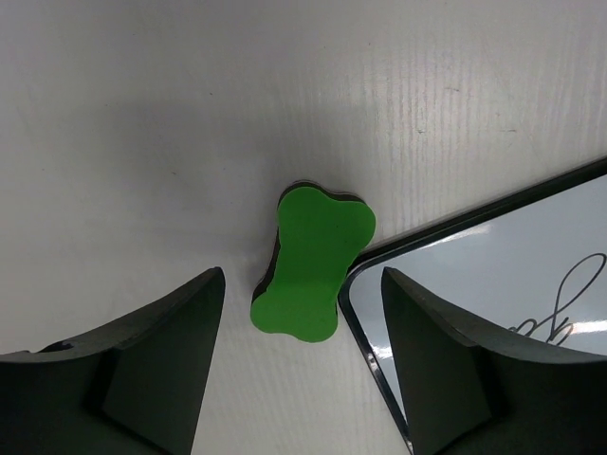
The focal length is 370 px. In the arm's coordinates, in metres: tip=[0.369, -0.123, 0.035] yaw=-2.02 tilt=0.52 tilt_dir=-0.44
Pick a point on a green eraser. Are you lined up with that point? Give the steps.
Green eraser: at (325, 227)
Spot straight below the gripper: (302, 262)
Error right in the picture ~ 0.010 m
Error up in the picture ~ 0.016 m
Picture right, in the arm's axes = (cos(yaw), sin(yaw)) = (cos(-2.02), sin(-2.02)) = (-0.434, -0.901)
Picture up, in the arm's axes = (-sin(yaw), cos(yaw)) = (0.901, -0.434)
Move = error right * picture right + error up * picture up = 0.010 * (-0.434, -0.901) + 0.016 * (0.901, -0.434) = (0.010, -0.016) m
Goal = tip + move = (0.369, -0.123) + (0.010, -0.016) = (0.379, -0.139) m
Distance to move = sqrt(0.010**2 + (-0.016)**2) = 0.019 m
Lined up (within 0.02 m)? 0.019 < 0.02, so yes
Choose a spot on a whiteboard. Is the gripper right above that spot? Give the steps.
Whiteboard: at (525, 269)
Spot straight below the gripper: (302, 262)
Error right in the picture ~ 0.106 m
Error up in the picture ~ -0.009 m
Picture right, in the arm's axes = (cos(yaw), sin(yaw)) = (cos(-2.02), sin(-2.02)) = (-0.434, -0.901)
Picture up, in the arm's axes = (-sin(yaw), cos(yaw)) = (0.901, -0.434)
Move = error right * picture right + error up * picture up = 0.106 * (-0.434, -0.901) + (-0.009) * (0.901, -0.434) = (-0.054, -0.092) m
Goal = tip + move = (0.369, -0.123) + (-0.054, -0.092) = (0.315, -0.215) m
Distance to move = sqrt((-0.054)**2 + (-0.092)**2) = 0.107 m
Lined up (within 0.02 m)? 0.107 >= 0.02, so no
